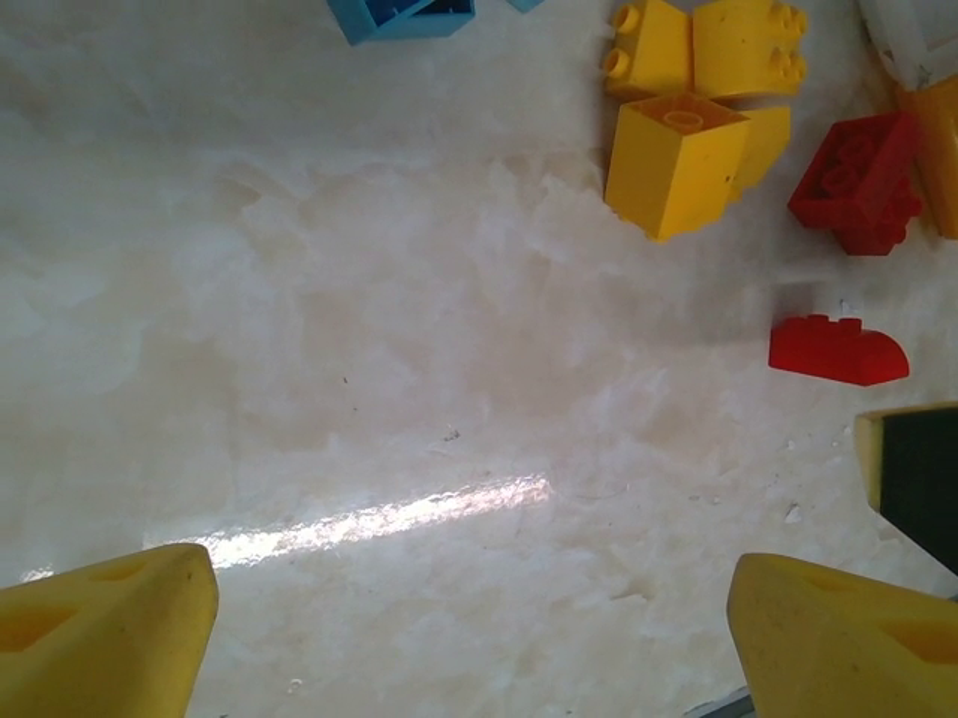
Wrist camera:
- If a plan requires the red lego @ (813, 344) to be left of the gripper in the camera view, is that requirement met?
= no
- Which image half, right or left, should the arm drop a lid in so it is on the other side from the orange-yellow brick @ (680, 142)?
= left
- Which side of the photo, top or bottom, should a crop start from so that the red lego @ (813, 344) disappears before the orange-yellow brick @ (680, 142)?
= bottom
